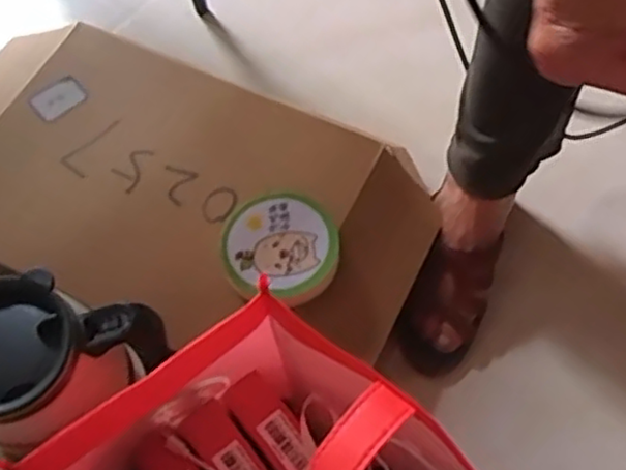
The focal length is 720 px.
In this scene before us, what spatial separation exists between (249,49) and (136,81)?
18.3 centimetres

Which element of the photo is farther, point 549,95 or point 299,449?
point 549,95

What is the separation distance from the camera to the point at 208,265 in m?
0.632

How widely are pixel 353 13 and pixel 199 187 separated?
351mm

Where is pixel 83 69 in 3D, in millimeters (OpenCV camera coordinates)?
(-229, -165, 723)

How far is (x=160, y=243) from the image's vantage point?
2.106 ft

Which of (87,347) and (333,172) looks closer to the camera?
(87,347)

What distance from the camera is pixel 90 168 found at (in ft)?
2.226

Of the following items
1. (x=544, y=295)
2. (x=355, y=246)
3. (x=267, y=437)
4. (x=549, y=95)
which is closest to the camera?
(x=267, y=437)

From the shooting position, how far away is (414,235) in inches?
25.42

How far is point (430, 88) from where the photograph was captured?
82.8cm

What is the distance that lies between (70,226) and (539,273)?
444mm

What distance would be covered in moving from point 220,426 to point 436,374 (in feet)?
0.790

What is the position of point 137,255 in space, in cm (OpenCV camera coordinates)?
(-15.4, 1.8, 63.7)

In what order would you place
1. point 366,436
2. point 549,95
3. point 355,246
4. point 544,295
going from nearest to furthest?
point 366,436, point 549,95, point 355,246, point 544,295

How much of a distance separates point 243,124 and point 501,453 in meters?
0.378

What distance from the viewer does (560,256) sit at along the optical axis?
0.706 meters

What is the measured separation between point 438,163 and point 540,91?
268 millimetres

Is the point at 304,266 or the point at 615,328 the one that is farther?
the point at 615,328

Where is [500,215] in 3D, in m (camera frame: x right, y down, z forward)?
(0.171, -0.018, 0.653)

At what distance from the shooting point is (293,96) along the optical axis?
82.6cm

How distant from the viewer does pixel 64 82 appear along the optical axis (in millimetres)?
716

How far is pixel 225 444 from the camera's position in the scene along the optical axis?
489 millimetres
